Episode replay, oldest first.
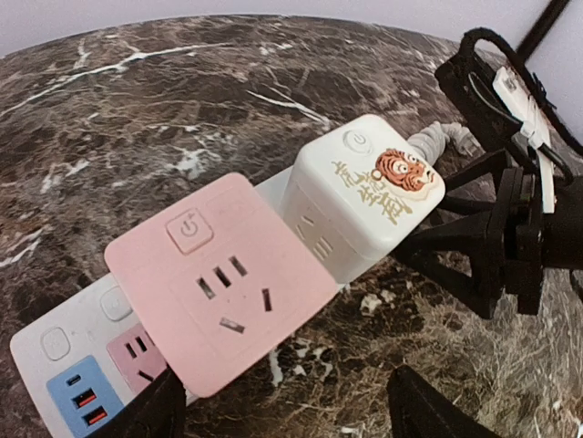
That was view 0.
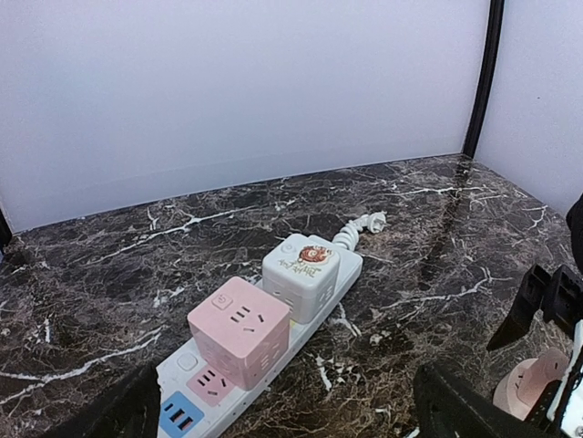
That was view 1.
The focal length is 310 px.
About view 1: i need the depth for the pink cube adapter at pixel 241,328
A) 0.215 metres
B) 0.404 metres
A)
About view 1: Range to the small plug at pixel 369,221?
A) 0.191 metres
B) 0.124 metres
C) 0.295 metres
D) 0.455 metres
D)
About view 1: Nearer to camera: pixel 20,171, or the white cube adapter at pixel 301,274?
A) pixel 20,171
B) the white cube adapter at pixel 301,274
B)
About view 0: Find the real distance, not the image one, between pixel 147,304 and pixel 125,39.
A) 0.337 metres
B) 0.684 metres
A)
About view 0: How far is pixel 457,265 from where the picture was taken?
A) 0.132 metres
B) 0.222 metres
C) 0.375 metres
B)
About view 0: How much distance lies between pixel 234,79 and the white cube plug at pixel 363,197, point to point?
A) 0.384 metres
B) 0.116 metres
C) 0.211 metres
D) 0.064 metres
C)
